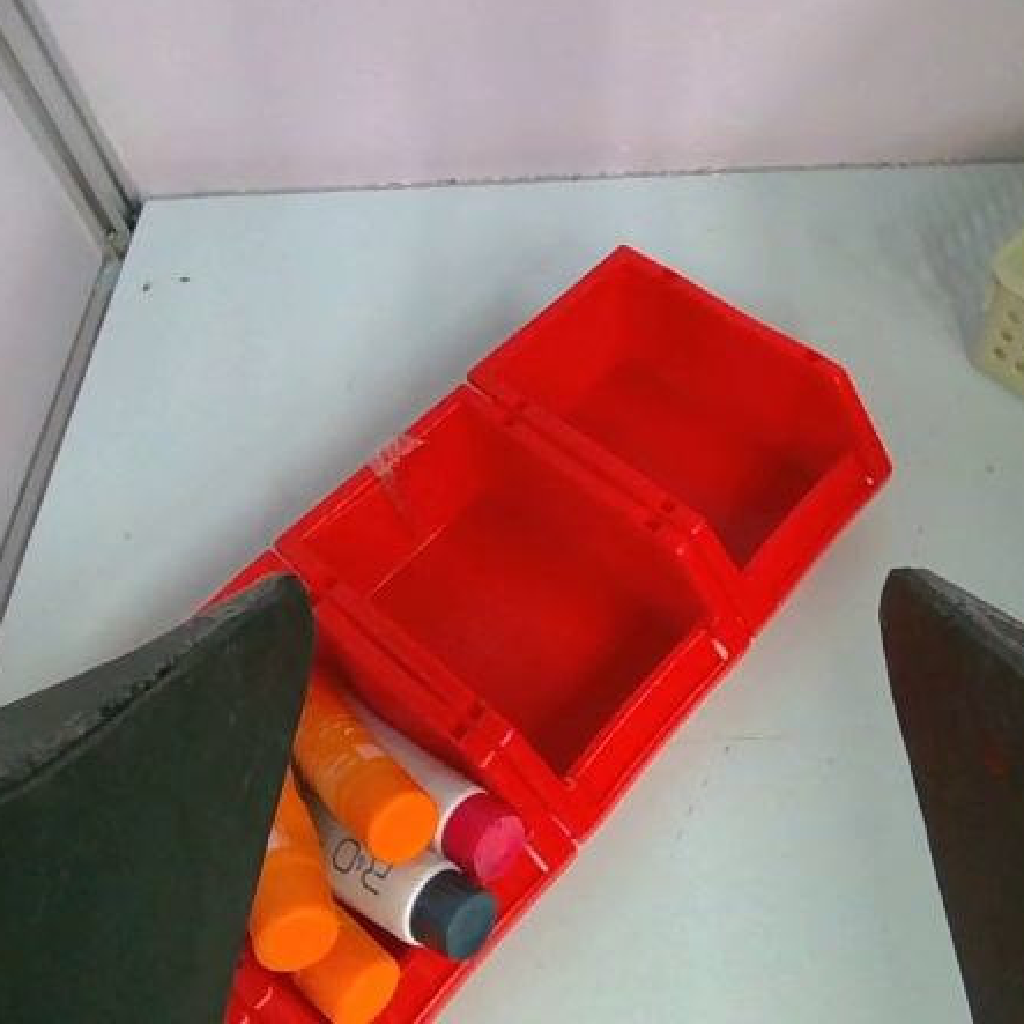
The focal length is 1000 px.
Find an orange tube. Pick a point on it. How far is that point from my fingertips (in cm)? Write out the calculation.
Where the fingertips would meet: pixel (592, 598), depth ≈ 14.9 cm
Orange tube: pixel (368, 791), depth ≈ 36.3 cm
Ahead = object depth − fingertip depth = 36.3 − 14.9 = 21.4 cm
Right of the fingertips ≈ -8.4 cm
Down from the fingertips ≈ 9.8 cm
Total distance = √(ahead² + right² + down²) = √(21.4² + (-8.4)² + 9.8²) = 25.0 cm
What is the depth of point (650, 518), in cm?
43.9
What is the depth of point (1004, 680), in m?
0.10
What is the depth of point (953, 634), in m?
0.12
